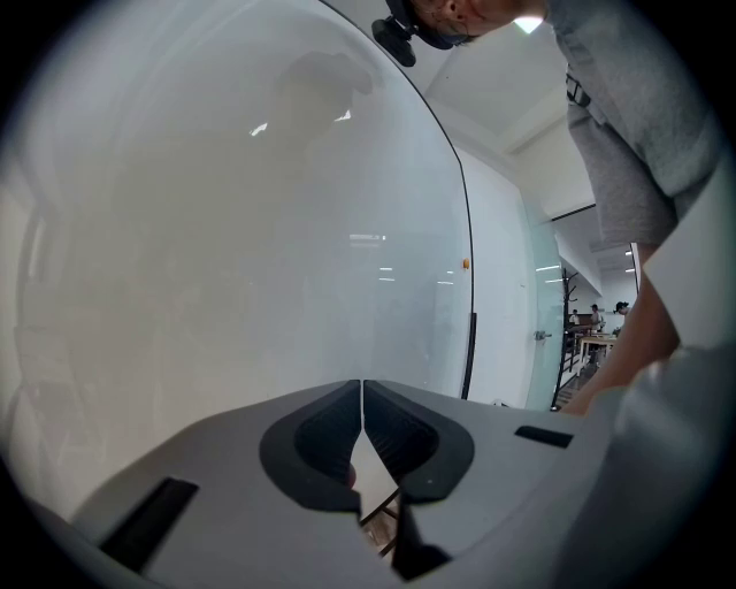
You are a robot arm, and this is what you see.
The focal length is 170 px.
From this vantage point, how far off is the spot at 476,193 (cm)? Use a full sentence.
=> The distance between the lens and the spot at 476,193 is 109.5 cm.
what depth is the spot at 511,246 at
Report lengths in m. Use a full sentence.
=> The spot at 511,246 has a depth from the camera of 1.153 m.
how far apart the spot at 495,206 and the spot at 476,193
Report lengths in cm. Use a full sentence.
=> Going straight from the spot at 495,206 to the spot at 476,193 covers 23.0 cm.
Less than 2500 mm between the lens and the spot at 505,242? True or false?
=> true
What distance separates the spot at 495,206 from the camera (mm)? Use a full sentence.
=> The camera is separated from the spot at 495,206 by 1154 mm.
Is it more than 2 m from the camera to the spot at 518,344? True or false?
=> false
